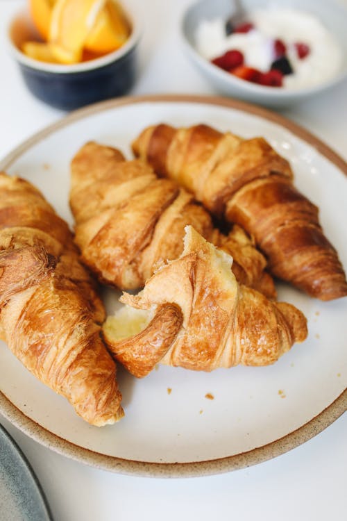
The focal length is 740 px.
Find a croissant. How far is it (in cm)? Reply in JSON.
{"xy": [200, 317], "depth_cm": 45.3}
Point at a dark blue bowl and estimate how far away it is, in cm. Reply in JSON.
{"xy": [77, 75], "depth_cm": 57.9}
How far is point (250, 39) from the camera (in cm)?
63.1
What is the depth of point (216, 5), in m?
0.667
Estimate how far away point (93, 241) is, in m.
0.488
